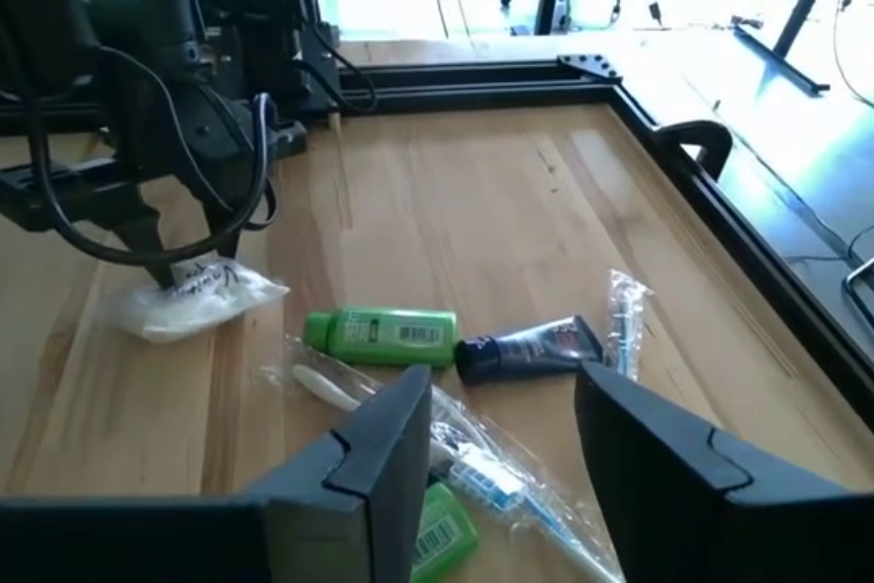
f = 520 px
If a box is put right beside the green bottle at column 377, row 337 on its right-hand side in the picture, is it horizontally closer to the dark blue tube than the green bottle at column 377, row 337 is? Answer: Yes
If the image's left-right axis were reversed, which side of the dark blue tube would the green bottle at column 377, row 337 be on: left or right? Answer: Right
